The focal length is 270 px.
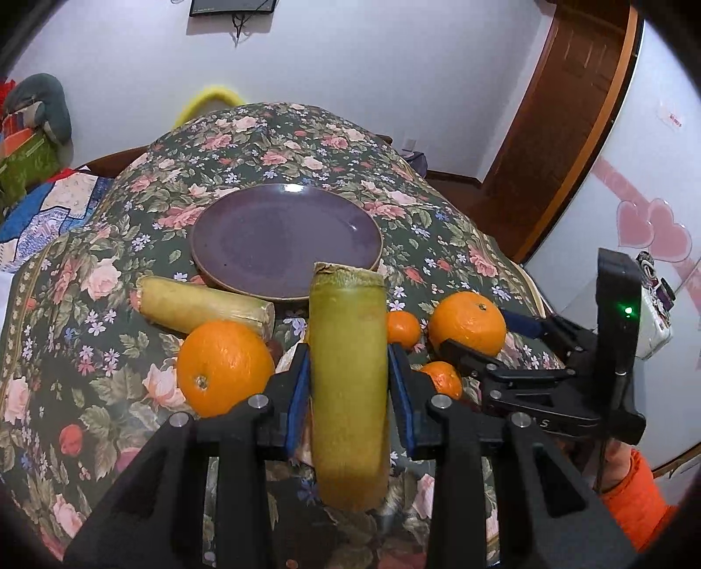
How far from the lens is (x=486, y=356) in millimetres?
163

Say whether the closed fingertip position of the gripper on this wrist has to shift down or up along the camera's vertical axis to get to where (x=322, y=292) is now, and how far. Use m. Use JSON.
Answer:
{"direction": "up", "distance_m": 0.031}

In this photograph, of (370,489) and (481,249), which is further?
(481,249)

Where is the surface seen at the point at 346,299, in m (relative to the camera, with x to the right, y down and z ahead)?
(-0.002, 0.006, 0.100)

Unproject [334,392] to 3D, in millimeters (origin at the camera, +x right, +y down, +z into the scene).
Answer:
(-7, 42, 96)

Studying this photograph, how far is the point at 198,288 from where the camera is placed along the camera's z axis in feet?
0.561

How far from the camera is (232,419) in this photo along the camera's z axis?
6.5cm

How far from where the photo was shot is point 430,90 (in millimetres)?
1358

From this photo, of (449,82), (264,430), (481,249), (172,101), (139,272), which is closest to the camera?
(264,430)

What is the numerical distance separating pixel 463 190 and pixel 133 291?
2.345 m

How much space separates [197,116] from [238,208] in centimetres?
123.6

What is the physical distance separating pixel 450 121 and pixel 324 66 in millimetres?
1004

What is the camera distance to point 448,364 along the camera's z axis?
18.0 cm

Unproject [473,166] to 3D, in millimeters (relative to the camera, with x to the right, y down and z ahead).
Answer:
(1074, -1021, 2040)

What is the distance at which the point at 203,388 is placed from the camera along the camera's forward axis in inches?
4.64

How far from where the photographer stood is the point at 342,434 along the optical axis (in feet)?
0.307

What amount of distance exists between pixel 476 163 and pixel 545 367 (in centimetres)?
228.2

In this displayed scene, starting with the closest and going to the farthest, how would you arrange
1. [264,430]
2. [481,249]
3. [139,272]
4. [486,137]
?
[264,430] < [139,272] < [481,249] < [486,137]

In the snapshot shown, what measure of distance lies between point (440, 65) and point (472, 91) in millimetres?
353

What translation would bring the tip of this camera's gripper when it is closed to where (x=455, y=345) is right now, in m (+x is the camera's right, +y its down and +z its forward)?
(0.076, 0.012, 0.053)

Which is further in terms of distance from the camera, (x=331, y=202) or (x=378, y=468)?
(x=331, y=202)

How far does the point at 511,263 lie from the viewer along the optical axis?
39.9 cm

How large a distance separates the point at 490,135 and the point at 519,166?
1.258 feet

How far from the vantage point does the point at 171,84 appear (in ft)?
2.644

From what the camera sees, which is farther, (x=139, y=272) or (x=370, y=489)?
(x=139, y=272)

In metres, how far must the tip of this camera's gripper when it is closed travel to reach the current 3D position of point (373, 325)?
0.035

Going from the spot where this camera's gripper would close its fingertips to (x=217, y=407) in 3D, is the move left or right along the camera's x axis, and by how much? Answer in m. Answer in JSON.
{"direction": "left", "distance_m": 0.070}
